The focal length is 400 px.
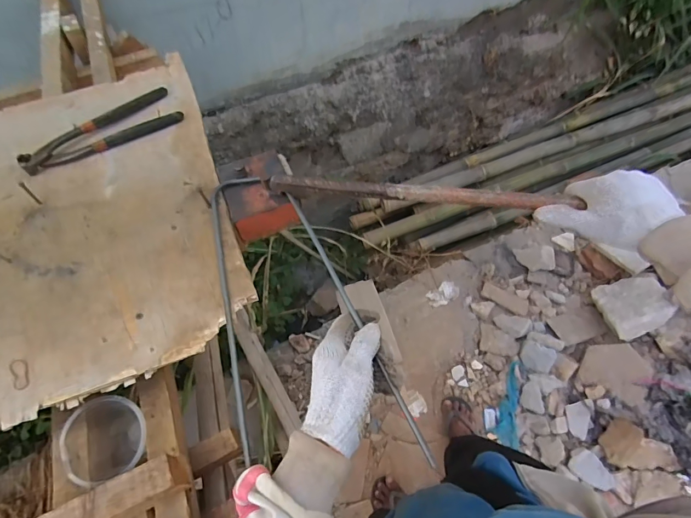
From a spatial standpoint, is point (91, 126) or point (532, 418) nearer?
point (91, 126)

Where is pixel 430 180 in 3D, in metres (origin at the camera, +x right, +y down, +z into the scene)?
(0.382, -0.351, 1.819)

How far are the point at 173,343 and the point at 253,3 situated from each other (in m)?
1.121

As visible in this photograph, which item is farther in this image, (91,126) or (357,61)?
(357,61)

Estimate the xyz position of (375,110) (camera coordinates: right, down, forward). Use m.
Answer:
(0.122, -0.603, 1.641)

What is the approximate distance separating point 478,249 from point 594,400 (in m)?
0.659

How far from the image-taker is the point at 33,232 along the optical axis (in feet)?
1.735

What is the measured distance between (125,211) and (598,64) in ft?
7.107

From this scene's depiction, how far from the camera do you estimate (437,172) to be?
184.6cm

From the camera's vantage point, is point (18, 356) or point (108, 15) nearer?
point (18, 356)

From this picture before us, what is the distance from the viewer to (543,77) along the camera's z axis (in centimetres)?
185.5

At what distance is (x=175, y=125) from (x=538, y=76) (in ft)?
5.862

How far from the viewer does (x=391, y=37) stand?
1489mm

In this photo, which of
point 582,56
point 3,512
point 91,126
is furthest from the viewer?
point 582,56

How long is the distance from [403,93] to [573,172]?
0.934 metres

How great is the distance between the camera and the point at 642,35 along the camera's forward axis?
171.7 centimetres

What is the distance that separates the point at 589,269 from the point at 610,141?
0.812m

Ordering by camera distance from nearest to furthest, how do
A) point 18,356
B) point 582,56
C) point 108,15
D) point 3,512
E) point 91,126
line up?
point 18,356, point 91,126, point 108,15, point 3,512, point 582,56

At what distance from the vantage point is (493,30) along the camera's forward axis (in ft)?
5.372

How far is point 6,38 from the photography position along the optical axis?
1025mm

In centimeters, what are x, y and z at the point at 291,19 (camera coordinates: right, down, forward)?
(-16.9, -75.5, 127.7)

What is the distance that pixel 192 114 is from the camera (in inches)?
24.19

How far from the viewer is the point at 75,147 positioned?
1.923ft
